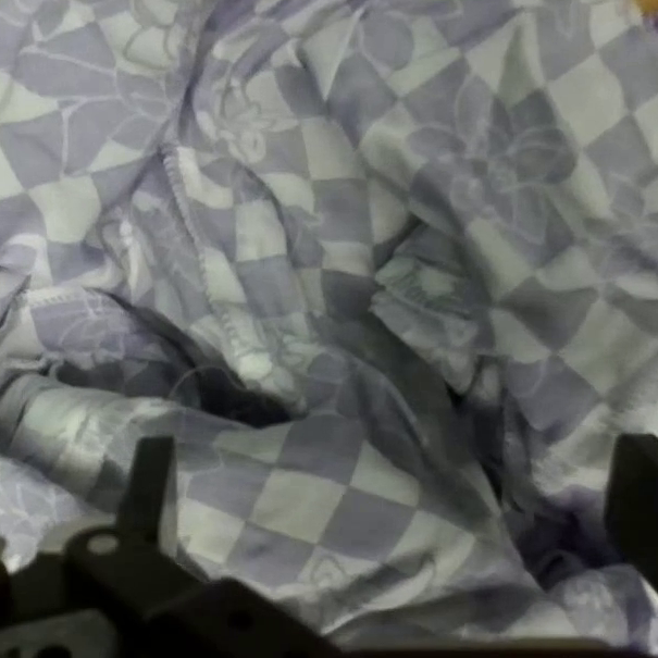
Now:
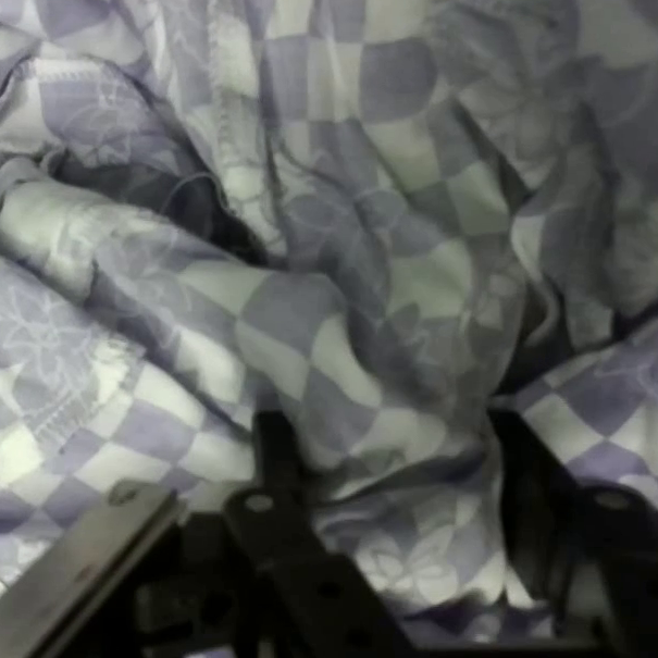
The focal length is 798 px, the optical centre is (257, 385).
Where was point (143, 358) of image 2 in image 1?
hidden
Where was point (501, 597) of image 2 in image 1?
out of view
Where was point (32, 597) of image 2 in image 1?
on the gripper
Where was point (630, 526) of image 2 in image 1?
on the gripper
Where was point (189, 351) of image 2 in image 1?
[197, 551]
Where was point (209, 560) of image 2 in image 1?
on the gripper
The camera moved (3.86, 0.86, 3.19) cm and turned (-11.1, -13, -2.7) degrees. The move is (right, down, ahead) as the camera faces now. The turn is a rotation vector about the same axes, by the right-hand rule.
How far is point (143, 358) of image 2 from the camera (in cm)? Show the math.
In image 1: hidden, so can't triangulate
Depth by eye ≈ 14.8 cm
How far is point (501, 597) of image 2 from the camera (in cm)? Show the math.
In image 1: out of view, so can't triangulate
Depth by eye ≈ 14.3 cm
